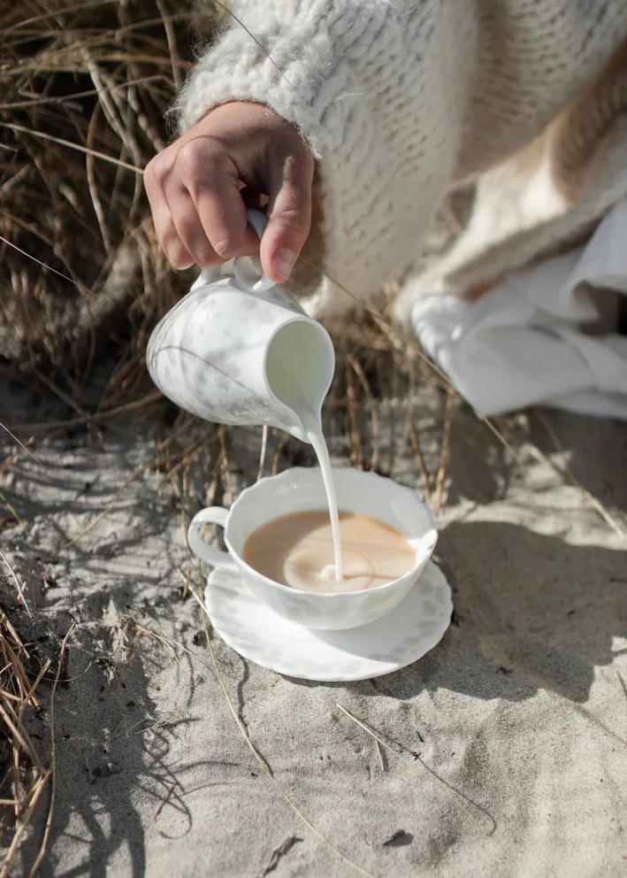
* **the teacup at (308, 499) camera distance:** 74.4 centimetres.
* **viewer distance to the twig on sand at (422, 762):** 64.7 centimetres.
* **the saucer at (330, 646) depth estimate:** 68.4 centimetres.
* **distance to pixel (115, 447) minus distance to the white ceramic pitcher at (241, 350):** 22.5 centimetres.
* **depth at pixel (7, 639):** 67.8 centimetres.
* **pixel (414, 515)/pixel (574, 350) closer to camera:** Pixel (414, 515).
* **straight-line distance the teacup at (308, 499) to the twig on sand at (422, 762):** 16.7 centimetres.
